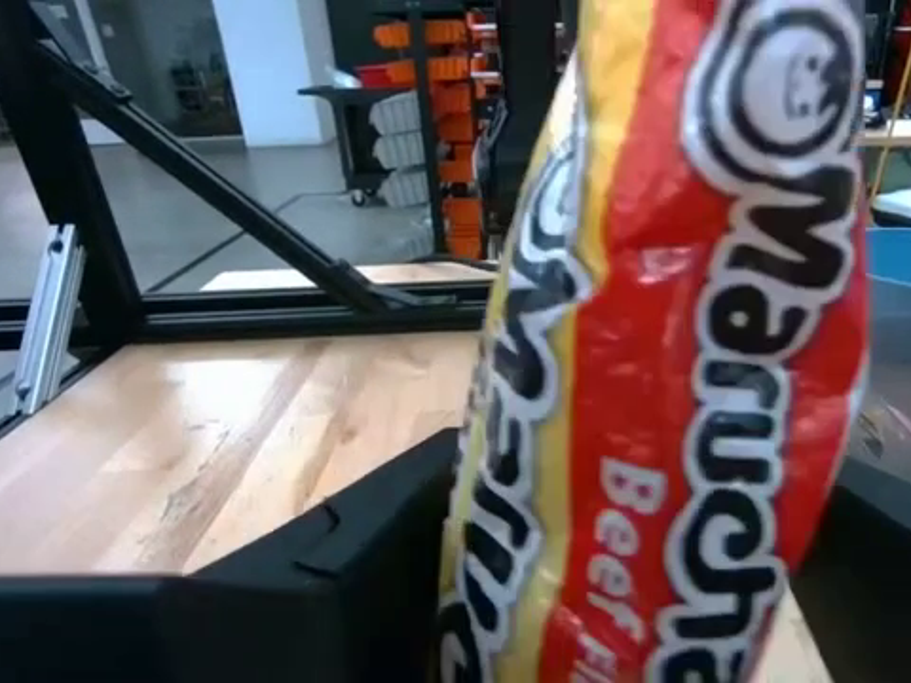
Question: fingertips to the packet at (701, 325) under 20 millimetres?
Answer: No.

